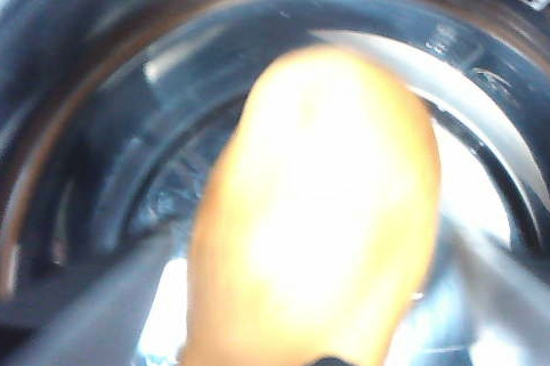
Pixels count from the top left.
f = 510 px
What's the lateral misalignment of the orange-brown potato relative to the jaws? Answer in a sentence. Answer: It's 0.3 cm to the left.
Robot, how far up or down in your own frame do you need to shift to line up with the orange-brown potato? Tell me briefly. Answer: Just 1.2 cm up.
